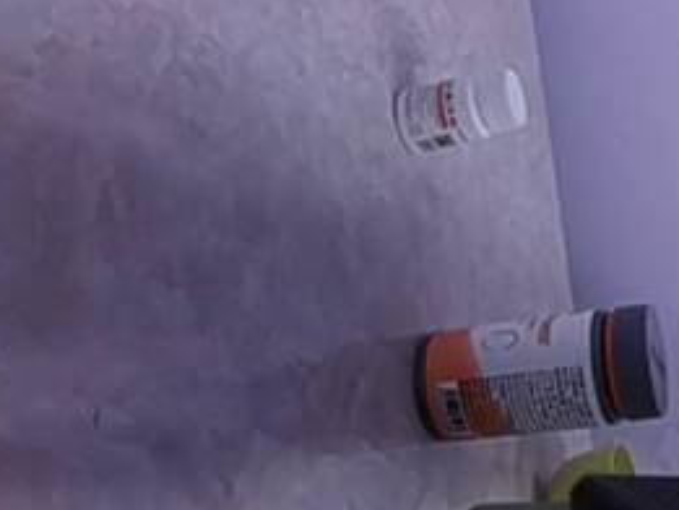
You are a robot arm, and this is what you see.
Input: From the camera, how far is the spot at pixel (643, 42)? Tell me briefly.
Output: Looks like 79.4 centimetres.
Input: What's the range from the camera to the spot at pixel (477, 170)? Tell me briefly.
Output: Estimated at 55.3 centimetres.
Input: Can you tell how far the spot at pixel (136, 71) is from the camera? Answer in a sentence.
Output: It's 27.4 centimetres away.
